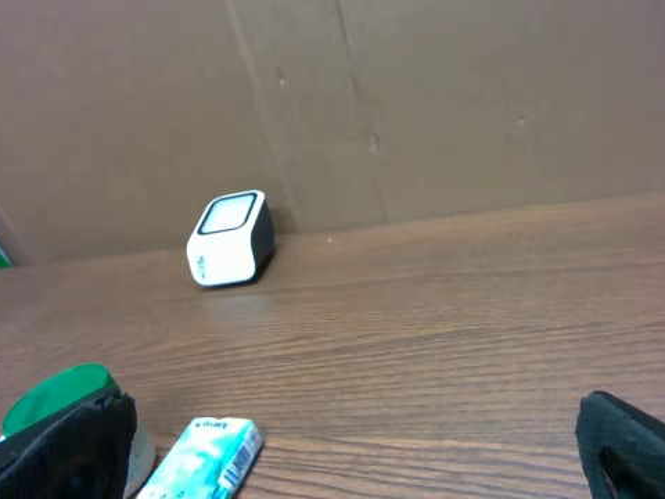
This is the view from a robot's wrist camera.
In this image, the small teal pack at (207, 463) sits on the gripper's left.
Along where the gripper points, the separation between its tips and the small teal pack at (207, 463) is 0.137 metres.
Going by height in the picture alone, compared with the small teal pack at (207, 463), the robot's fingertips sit higher.
